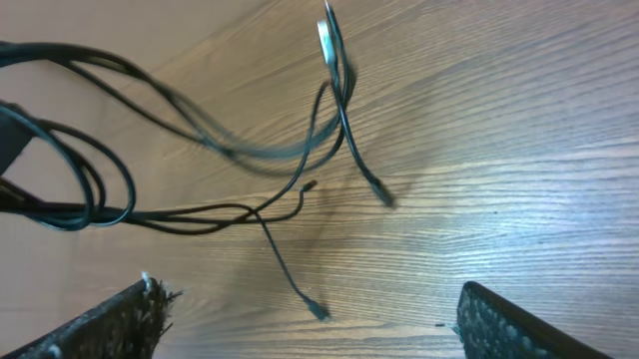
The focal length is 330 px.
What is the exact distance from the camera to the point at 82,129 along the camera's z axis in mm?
942

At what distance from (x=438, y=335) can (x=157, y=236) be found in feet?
1.809

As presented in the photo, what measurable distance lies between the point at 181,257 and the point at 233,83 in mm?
337

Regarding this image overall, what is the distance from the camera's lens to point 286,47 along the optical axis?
1.797 feet

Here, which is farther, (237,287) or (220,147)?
(220,147)

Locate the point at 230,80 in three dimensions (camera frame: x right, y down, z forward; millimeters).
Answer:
(-166, -188, 621)

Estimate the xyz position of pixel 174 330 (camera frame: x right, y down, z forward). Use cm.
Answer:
(-24.3, 26.0, 54.7)

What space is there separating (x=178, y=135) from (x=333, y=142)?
1.324ft

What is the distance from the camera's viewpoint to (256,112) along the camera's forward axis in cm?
55.4

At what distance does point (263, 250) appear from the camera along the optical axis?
0.471m

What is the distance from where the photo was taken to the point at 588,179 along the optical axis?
274 millimetres

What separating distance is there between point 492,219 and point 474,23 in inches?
8.79

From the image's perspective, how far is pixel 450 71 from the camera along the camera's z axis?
368mm

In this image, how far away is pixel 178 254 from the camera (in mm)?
589

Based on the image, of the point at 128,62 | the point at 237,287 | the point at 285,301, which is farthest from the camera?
the point at 128,62

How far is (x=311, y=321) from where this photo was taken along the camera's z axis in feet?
1.305

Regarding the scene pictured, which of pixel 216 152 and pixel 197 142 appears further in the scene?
pixel 197 142
